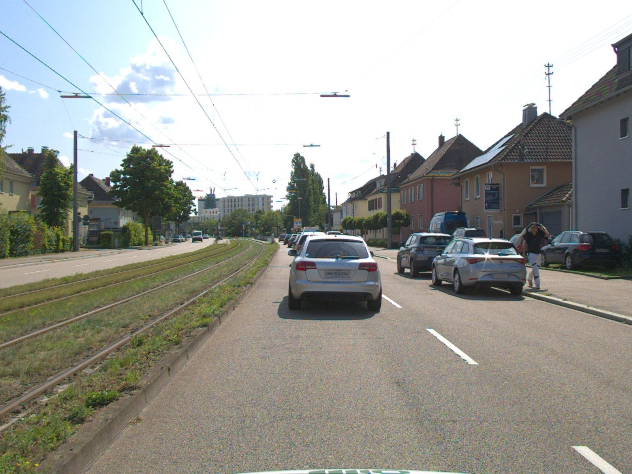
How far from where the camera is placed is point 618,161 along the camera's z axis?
2631 cm

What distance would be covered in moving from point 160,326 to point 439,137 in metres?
64.5

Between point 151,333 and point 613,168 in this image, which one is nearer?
point 151,333

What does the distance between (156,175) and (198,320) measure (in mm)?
71863

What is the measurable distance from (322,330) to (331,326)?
357mm

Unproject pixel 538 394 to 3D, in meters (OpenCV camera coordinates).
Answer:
(2.17, 1.47, 6.20)

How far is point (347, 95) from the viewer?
35.8 meters

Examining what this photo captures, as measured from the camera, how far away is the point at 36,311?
1189 cm

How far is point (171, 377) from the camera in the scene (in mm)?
6651

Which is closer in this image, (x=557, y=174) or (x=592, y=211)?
(x=592, y=211)

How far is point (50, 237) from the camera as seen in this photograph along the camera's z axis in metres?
53.2

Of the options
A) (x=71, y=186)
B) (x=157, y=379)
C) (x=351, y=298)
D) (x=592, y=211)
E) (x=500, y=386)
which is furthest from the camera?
(x=71, y=186)

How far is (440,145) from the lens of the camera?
2796 inches

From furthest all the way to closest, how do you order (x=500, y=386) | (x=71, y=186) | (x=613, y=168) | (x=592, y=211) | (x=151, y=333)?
(x=71, y=186)
(x=592, y=211)
(x=613, y=168)
(x=151, y=333)
(x=500, y=386)

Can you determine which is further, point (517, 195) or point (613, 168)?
point (517, 195)

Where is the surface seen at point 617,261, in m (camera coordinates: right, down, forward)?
(11.15, 0.88, 23.47)

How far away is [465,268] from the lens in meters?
16.5

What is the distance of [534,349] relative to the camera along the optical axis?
8.60 metres

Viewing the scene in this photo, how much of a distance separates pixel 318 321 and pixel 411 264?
13.4 metres

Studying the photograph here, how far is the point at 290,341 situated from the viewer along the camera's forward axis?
8.97 metres

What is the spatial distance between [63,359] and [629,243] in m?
23.5

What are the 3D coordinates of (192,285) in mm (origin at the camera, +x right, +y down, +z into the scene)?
(-3463, 1314, 18027)

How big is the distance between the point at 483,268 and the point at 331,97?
21644 mm
